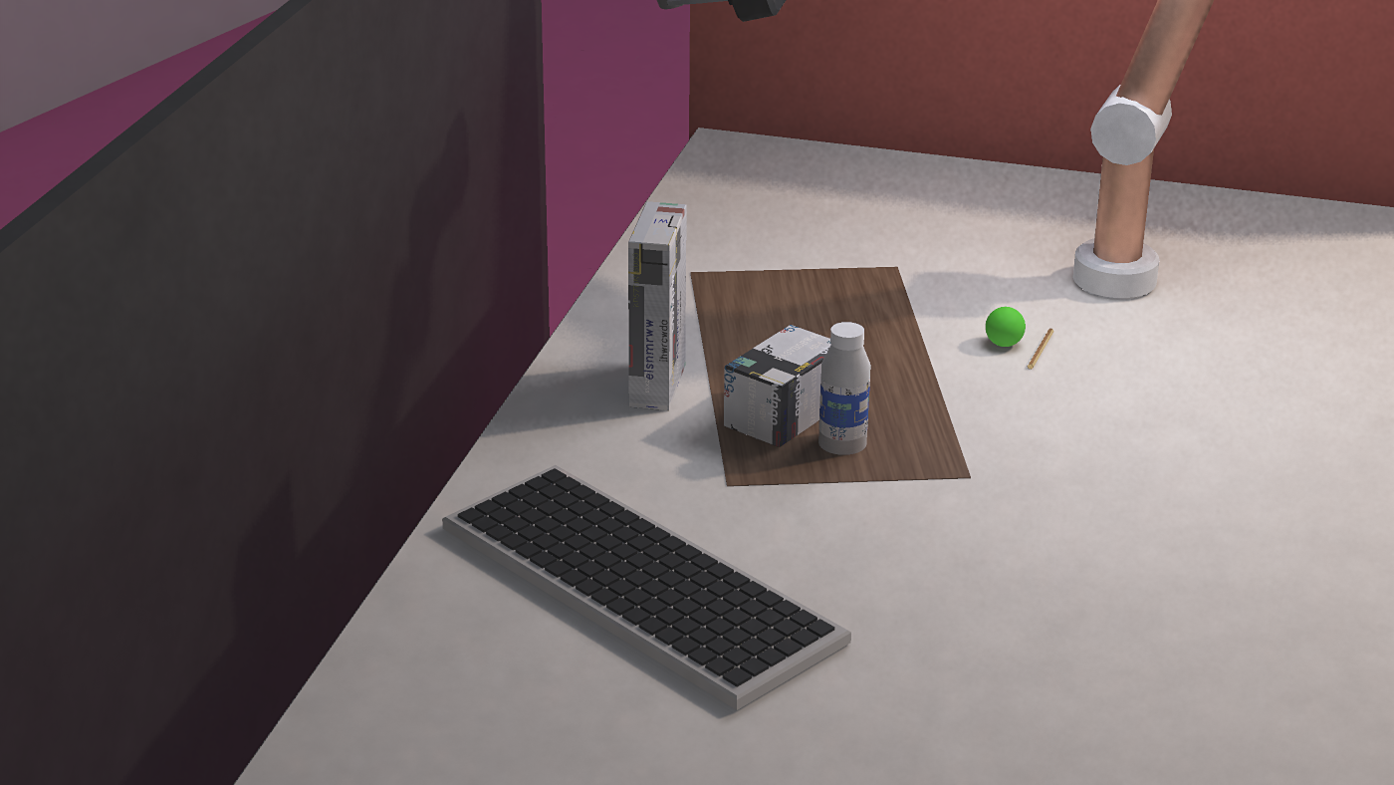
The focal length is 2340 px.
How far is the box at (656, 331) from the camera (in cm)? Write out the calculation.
True size ≈ 19.3 cm
Edge pixels: (656, 408), (657, 202)
Size in the image = sqrt((657 - 656)^2 + (408 - 202)^2) = 206 px
Distance from the camera = focal length * true size / size in the image = 2340 * 19.3 / 206 = 219.2 cm
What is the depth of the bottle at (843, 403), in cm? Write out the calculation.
True size ≈ 12.5 cm
Edge pixels: (842, 454), (847, 322)
Size in the image = sqrt((847 - 842)^2 + (454 - 322)^2) = 132 px
Distance from the camera = focal length * true size / size in the image = 2340 * 12.5 / 132 = 221.6 cm
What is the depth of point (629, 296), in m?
2.151
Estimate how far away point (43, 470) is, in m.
1.787
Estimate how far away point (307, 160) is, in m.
2.192
